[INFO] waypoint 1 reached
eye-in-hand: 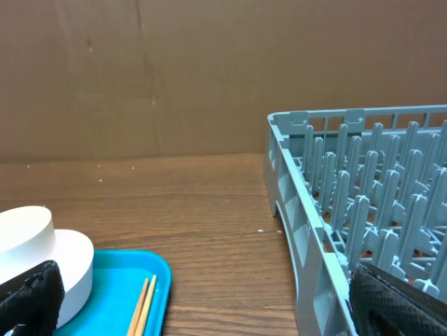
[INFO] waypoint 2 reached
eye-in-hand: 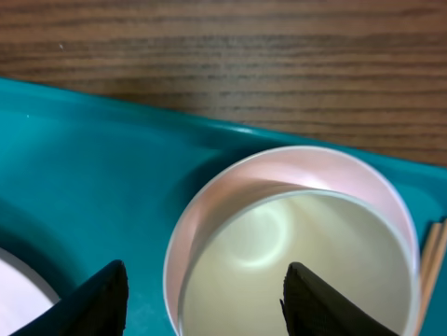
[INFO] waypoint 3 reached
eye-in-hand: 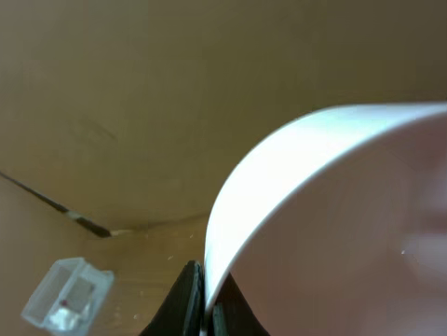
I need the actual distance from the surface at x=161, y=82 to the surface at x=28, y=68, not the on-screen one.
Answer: approx 255 mm
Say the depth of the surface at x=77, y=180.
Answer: Estimated at 784 mm.
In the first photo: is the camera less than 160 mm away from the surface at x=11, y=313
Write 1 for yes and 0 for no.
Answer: 1
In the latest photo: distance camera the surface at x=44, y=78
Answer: It's roughly 497 mm from the lens.
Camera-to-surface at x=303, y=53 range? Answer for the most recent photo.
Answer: It's roughly 326 mm from the lens.
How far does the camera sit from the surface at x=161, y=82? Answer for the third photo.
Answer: Roughly 420 mm.
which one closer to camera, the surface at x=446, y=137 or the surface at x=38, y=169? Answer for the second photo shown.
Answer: The surface at x=38, y=169, it seems.
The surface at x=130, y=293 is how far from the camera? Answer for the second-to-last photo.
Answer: The depth is 181 mm.
